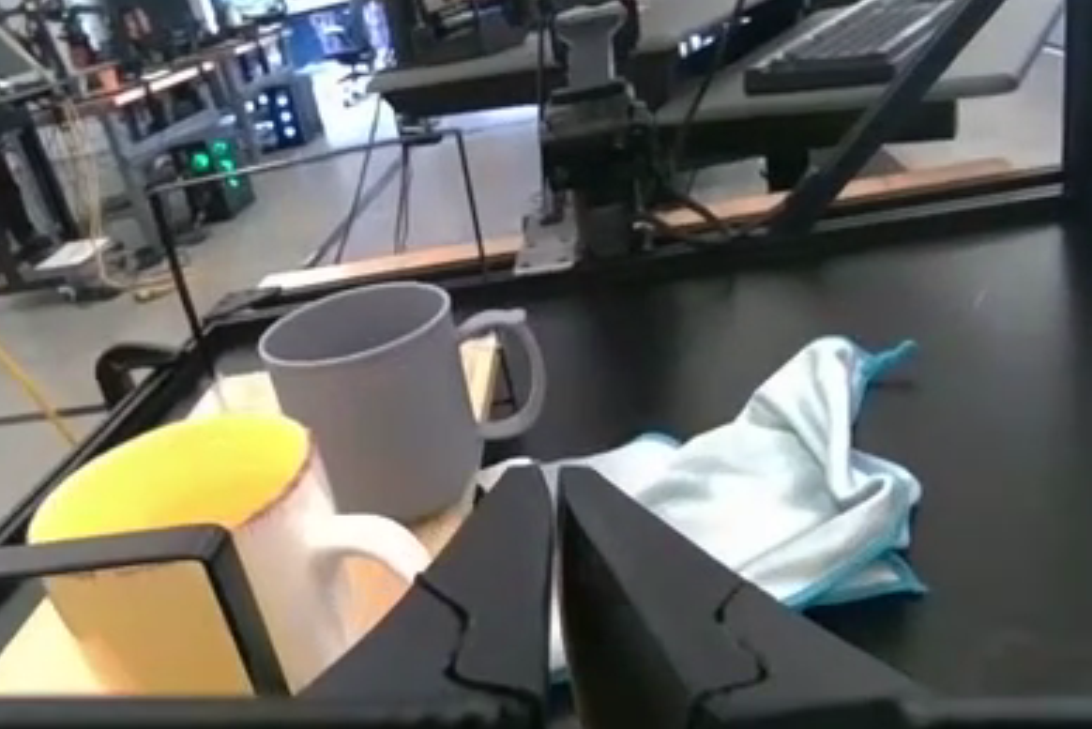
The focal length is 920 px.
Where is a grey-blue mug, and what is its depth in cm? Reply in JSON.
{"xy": [401, 364], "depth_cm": 38.0}
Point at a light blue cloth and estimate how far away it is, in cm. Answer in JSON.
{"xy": [789, 502], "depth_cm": 41.8}
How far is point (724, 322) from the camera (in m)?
0.643
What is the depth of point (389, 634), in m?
0.067
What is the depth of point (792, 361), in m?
0.529
